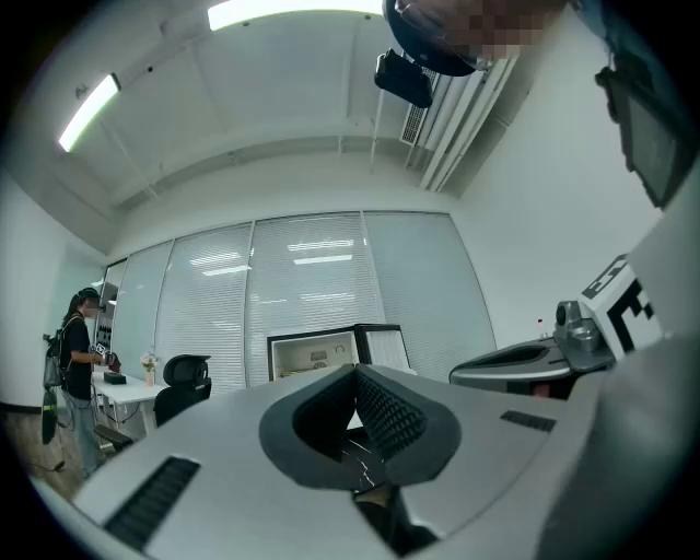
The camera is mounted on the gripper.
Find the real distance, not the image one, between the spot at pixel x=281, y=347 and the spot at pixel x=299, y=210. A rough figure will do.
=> The straight-line distance between the spot at pixel x=281, y=347 and the spot at pixel x=299, y=210 is 128 cm.
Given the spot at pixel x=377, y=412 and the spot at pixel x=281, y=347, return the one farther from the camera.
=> In terms of distance to the camera, between the spot at pixel x=377, y=412 and the spot at pixel x=281, y=347 the larger belongs to the spot at pixel x=281, y=347.
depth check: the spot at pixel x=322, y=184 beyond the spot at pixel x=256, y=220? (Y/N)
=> Y
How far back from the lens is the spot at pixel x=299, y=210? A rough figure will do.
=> The camera sees the spot at pixel x=299, y=210 at a depth of 149 cm.
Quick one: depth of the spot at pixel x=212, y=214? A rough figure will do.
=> From the viewpoint of this photo, the spot at pixel x=212, y=214 is 141 cm away.
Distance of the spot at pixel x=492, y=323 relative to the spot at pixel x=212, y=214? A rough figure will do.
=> The segment joining the spot at pixel x=212, y=214 and the spot at pixel x=492, y=323 has a length of 309 cm.
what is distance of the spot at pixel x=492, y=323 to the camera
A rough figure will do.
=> The camera sees the spot at pixel x=492, y=323 at a depth of 128 cm.
